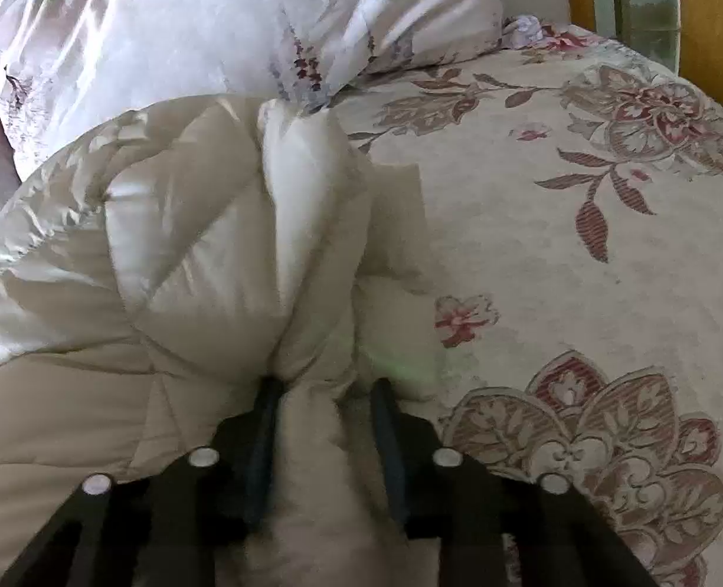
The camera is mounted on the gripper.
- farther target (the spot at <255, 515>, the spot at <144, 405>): the spot at <144, 405>
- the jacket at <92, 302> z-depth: 9.7cm
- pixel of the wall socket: no wall socket in this image
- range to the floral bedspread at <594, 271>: 13.7cm
